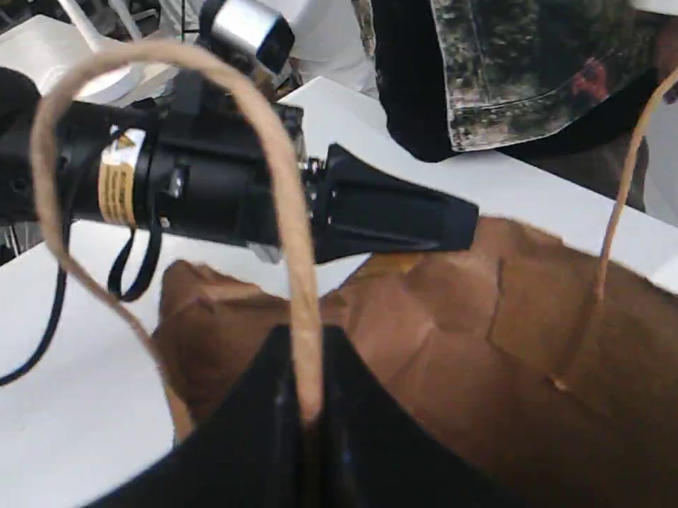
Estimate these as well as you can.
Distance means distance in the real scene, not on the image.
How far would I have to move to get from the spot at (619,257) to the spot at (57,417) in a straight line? 554 mm
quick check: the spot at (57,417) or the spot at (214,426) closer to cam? the spot at (214,426)
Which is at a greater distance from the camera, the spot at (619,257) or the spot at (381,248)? the spot at (619,257)
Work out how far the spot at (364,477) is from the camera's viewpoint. 69 mm
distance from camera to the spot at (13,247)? 2667 mm
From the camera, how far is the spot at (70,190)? 263 mm
